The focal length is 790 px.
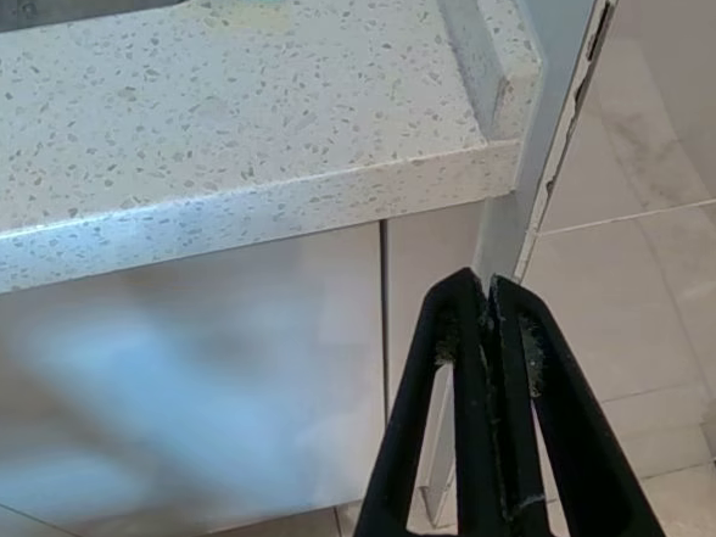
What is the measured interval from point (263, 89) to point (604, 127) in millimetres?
130

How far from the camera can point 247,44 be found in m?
0.32

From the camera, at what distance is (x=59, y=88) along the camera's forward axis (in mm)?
319

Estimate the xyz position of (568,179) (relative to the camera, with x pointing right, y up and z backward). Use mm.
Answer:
(79, 33, -292)

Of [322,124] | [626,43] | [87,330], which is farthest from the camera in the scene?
[87,330]

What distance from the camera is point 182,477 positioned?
27.30 inches

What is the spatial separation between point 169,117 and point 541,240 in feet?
0.52

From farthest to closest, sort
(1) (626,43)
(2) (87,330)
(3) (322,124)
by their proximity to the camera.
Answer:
(2) (87,330), (3) (322,124), (1) (626,43)

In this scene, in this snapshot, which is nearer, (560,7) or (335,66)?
(560,7)

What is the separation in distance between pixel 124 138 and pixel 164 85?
27 mm

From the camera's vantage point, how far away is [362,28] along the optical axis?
1.060 ft

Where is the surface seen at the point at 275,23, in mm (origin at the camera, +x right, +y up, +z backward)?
(-32, 98, -327)

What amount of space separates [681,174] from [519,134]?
72mm

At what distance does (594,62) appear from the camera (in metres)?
0.24

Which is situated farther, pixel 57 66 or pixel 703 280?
pixel 703 280

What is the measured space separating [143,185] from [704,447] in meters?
0.76

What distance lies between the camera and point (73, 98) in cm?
31.6

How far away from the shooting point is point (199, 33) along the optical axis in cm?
32.7

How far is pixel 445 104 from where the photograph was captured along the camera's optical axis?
0.30 meters

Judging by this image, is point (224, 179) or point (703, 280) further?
point (703, 280)

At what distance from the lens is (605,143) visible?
0.903 feet

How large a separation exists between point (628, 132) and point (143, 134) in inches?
7.02

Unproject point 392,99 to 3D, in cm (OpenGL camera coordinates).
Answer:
(1.4, 6.4, -30.7)
